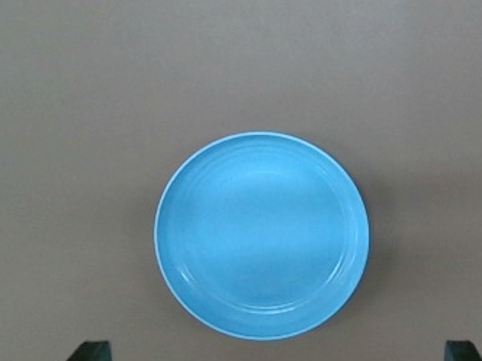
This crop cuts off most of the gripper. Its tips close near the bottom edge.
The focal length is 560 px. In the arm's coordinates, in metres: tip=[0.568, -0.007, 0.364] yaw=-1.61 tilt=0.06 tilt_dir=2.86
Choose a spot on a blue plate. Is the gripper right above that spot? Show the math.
Blue plate: pixel (260, 235)
Going straight down, the gripper lands at: (309, 154)
Offset right in the picture: about -0.049 m
Offset up in the picture: about -0.080 m
Picture right, in the arm's axes = (cos(yaw), sin(yaw)) = (cos(-1.61), sin(-1.61)) = (-0.039, -0.999)
Picture up, in the arm's axes = (-sin(yaw), cos(yaw)) = (0.999, -0.039)
Move = offset right * picture right + offset up * picture up = -0.049 * (-0.039, -0.999) + (-0.080) * (0.999, -0.039) = (-0.078, 0.052) m
Target = tip + move = (0.568, -0.007) + (-0.078, 0.052) = (0.490, 0.045) m
Length of the move = sqrt((-0.078)^2 + 0.052^2) = 0.094 m
Lined up (within 0.02 m)? 0.094 >= 0.02, so no
